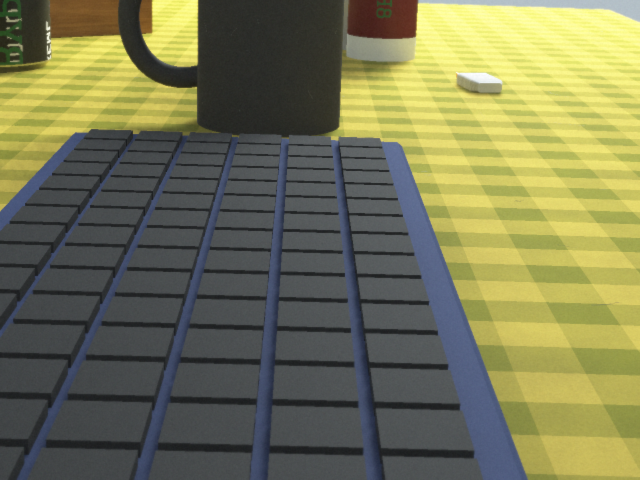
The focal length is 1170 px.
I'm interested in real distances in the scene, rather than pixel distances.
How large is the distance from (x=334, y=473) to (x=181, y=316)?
0.085 m

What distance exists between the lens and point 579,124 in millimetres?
586

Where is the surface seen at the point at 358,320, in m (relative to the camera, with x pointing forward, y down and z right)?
(0.268, 0.018, 0.009)

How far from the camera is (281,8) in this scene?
0.514 m

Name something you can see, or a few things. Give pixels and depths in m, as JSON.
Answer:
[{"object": "plug", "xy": [479, 82], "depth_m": 0.664}]

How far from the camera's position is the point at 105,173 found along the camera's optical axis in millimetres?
389

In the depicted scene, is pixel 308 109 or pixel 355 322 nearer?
pixel 355 322

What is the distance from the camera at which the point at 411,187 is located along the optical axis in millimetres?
391

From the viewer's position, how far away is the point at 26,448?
20.0 centimetres

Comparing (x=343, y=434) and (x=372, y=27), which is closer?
(x=343, y=434)

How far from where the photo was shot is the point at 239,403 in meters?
0.218

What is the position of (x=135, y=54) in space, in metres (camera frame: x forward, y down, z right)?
(0.545, -0.086, -0.086)

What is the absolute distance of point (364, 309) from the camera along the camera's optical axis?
26.6 centimetres

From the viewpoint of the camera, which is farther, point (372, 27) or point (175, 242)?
point (372, 27)

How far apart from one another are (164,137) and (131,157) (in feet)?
0.118

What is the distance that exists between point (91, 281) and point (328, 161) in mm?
148

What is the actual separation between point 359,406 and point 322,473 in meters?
0.034

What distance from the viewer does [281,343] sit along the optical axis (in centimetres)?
24.5
